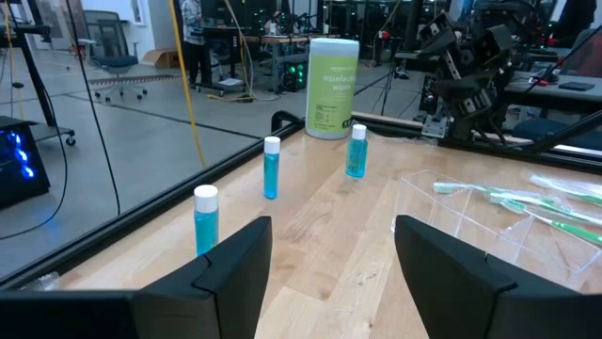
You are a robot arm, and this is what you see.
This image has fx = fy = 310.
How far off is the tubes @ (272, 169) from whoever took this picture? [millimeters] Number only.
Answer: 455
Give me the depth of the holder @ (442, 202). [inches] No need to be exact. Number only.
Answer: 19
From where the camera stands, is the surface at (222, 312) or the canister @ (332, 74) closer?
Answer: surface at (222, 312)
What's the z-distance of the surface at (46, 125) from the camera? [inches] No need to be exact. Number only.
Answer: 109
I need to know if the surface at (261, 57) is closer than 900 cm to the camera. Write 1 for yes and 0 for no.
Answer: 1
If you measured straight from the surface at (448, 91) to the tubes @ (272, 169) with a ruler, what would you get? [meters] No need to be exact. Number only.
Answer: 0.33
